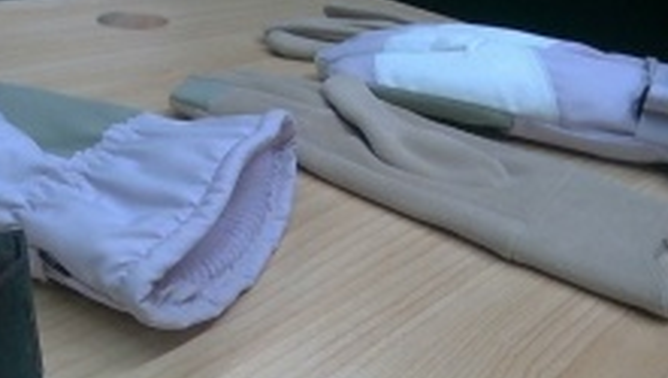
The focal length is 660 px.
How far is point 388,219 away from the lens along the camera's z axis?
26.6 centimetres

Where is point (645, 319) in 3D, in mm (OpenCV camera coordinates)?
(107, 45, 230)

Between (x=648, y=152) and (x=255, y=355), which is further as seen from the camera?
(x=648, y=152)

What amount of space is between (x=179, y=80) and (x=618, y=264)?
251 millimetres

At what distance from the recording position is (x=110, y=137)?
0.226 metres

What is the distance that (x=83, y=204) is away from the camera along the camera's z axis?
190mm

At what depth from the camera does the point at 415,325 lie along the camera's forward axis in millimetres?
209

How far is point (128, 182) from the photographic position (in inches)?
7.86

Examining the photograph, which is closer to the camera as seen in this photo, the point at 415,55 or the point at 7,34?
the point at 415,55

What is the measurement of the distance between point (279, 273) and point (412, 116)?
0.449ft

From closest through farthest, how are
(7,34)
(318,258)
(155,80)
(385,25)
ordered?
(318,258) < (155,80) < (7,34) < (385,25)

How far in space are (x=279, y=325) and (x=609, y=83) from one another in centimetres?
22.2

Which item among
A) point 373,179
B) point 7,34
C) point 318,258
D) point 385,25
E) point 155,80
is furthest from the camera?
point 385,25

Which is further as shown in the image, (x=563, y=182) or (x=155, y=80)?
(x=155, y=80)

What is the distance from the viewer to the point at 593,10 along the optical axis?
618 mm

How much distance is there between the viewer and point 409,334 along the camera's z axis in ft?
0.671

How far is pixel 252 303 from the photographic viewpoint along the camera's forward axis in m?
0.207

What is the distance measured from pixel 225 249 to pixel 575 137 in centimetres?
20.6

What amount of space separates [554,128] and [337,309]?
179mm

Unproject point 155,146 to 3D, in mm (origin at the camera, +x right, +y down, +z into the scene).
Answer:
(-59, -14, 214)

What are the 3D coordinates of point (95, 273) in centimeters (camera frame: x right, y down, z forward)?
(-6.4, 2.3, 17.2)

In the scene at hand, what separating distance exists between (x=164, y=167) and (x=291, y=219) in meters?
0.066

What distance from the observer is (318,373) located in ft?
0.602
